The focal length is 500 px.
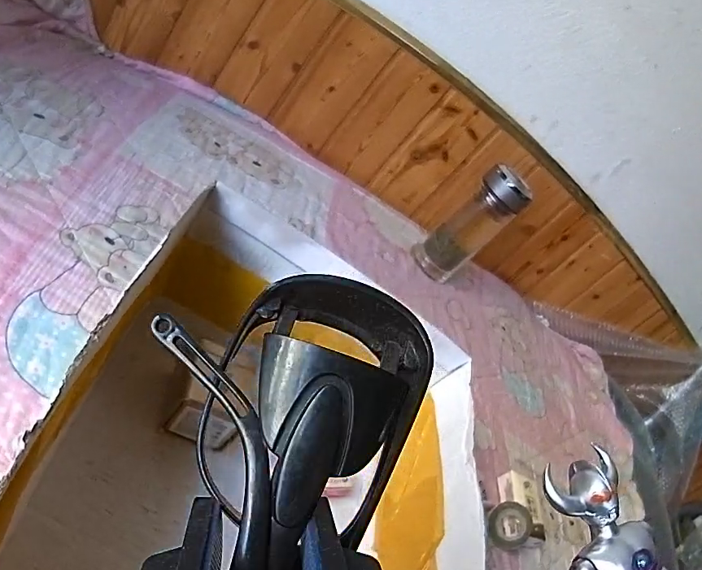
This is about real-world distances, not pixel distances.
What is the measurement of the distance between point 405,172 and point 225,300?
1.491 ft

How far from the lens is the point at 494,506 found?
46.0cm

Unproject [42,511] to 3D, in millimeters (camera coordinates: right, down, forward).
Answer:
(-162, 116, 212)

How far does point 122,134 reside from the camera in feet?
1.581

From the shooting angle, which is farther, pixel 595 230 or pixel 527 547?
pixel 595 230

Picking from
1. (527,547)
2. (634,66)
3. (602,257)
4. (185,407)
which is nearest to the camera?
(185,407)

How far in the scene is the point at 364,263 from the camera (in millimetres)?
594

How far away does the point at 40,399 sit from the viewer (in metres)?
0.256

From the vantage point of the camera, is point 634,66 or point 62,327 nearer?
point 62,327

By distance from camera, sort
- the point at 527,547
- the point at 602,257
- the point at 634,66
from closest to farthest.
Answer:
the point at 527,547, the point at 634,66, the point at 602,257

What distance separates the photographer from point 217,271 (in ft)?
1.105

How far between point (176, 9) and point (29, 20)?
19.2 cm

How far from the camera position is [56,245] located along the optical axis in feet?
1.107

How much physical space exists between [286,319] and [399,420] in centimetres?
4.1

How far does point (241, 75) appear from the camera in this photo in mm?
633

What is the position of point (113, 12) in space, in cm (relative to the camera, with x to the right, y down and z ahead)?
(-28.7, -38.3, 55.5)

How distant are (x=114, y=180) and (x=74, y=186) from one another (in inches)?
1.70

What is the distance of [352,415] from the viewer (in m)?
0.123

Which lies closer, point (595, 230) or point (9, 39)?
point (9, 39)

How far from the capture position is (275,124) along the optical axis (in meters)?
0.681

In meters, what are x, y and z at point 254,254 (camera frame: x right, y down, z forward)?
(-0.062, -0.020, 0.327)

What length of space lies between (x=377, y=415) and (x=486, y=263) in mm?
744

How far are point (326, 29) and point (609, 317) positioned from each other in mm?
710
